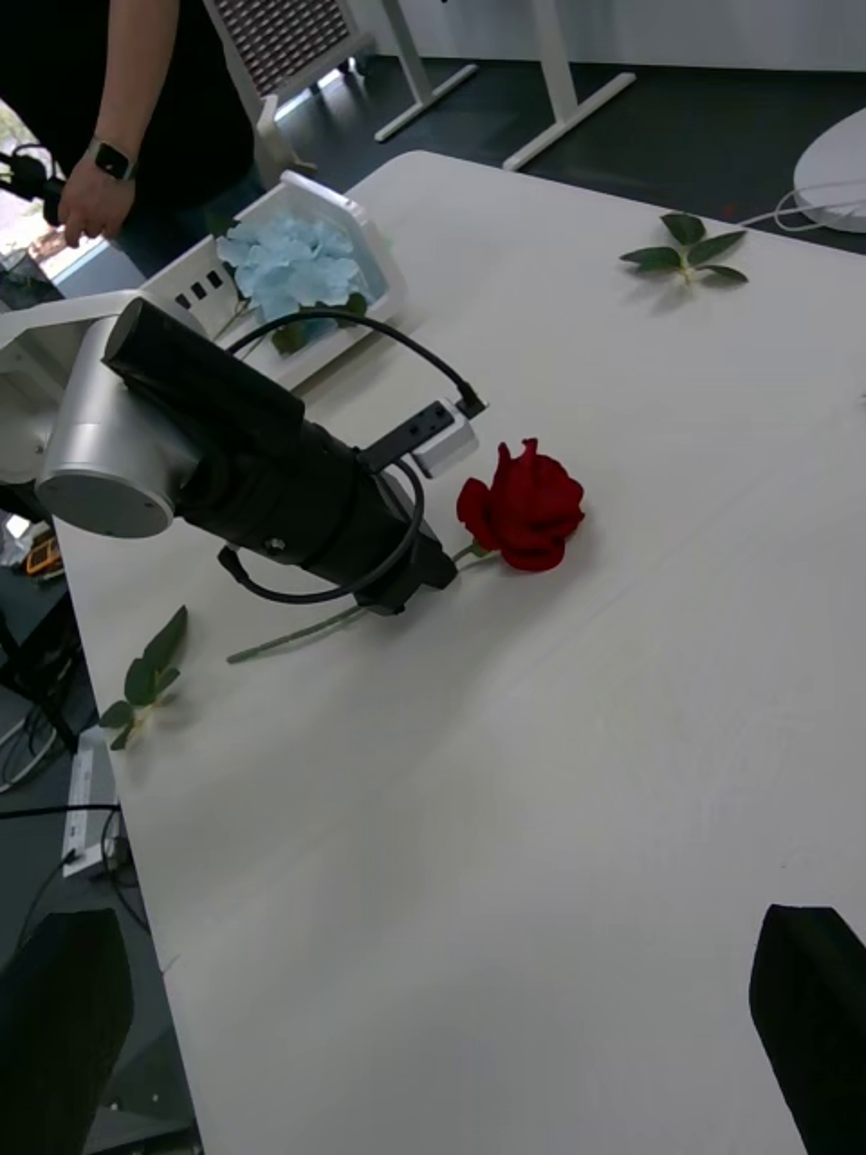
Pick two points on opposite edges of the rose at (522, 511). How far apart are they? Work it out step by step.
Actual size: about 7.9 cm
Edge pixels: (487, 551), (562, 468)
Size in pixels = sqrt((562 - 487)^2 + (551 - 468)^2) = 112 px
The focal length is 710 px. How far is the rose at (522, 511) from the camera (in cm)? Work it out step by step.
Depth = focal length * actual size / size in pixels = 710 * 7.9 / 112 = 50.1 cm
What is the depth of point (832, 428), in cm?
47.3
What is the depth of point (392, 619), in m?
0.537
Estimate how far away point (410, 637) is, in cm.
51.9
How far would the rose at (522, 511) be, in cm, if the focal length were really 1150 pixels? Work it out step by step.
Depth = focal length * actual size / size in pixels = 1150 * 7.9 / 112 = 81.1 cm
